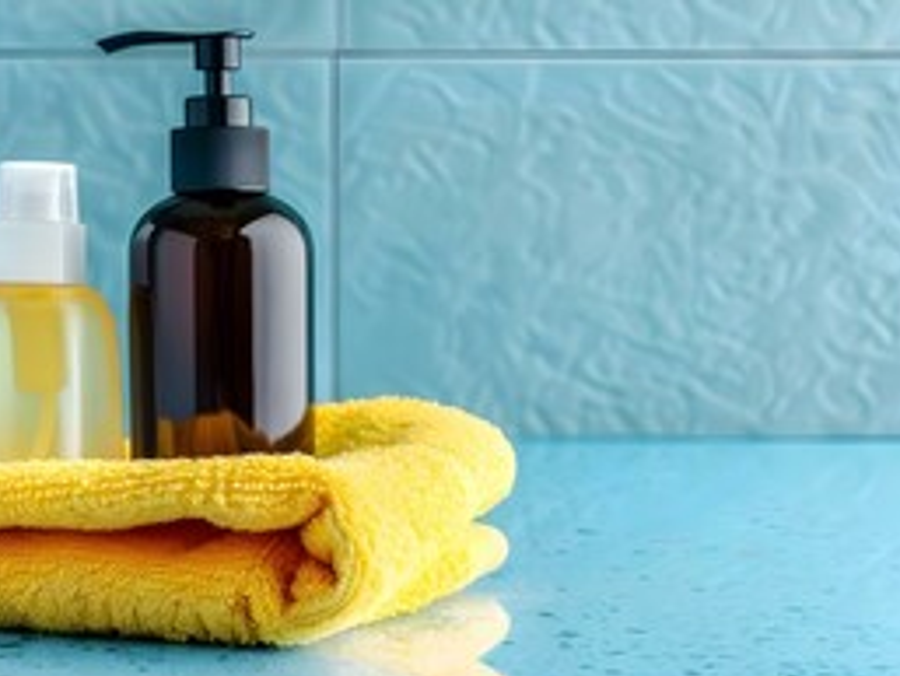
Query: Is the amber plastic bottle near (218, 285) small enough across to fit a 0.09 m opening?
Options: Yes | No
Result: Yes
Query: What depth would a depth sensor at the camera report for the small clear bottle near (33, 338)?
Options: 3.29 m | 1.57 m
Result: 1.57 m
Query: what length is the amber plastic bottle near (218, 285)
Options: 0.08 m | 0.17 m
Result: 0.17 m
